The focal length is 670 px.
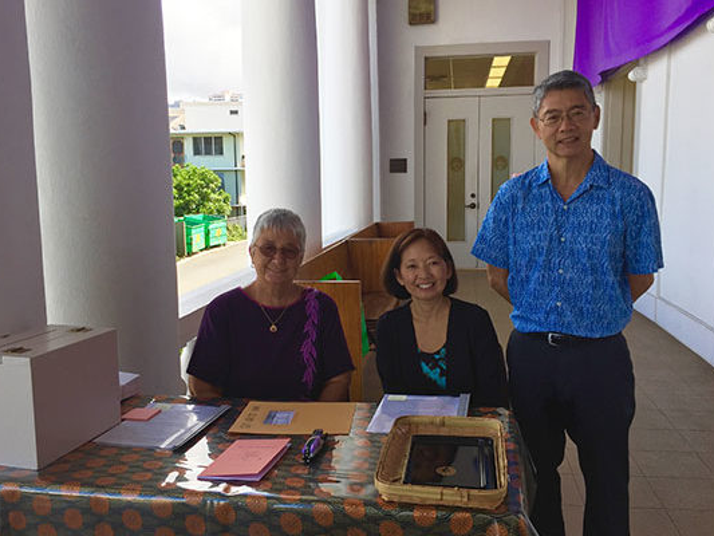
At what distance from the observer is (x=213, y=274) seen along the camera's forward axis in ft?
13.6

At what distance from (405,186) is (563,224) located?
6.79 metres

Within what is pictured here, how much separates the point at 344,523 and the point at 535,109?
1260 millimetres

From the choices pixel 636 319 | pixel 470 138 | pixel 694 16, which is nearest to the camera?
pixel 694 16

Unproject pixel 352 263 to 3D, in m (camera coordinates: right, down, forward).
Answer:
(-0.03, -0.04, 5.33)

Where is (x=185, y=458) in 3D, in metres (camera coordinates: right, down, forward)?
(-0.37, 0.41, 1.42)

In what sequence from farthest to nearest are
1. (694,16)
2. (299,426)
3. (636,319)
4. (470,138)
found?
(470,138) > (636,319) > (694,16) > (299,426)

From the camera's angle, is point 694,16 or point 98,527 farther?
point 694,16

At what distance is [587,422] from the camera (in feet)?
6.35

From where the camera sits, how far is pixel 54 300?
2.09 metres

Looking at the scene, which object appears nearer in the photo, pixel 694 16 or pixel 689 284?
pixel 694 16

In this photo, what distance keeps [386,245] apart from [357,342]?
2141mm

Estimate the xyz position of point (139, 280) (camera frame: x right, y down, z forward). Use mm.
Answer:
(-734, 43, 2249)

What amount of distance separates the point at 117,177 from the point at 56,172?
6.9 inches

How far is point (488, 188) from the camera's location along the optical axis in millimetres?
8598

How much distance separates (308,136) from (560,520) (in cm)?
289

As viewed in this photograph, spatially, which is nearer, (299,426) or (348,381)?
(299,426)

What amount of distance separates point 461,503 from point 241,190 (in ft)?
12.4

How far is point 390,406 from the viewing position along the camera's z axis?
169cm

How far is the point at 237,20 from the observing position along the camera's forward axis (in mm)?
4186

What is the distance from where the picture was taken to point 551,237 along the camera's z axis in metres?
1.93

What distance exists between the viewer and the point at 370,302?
4700 millimetres

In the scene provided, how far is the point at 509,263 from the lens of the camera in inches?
81.7
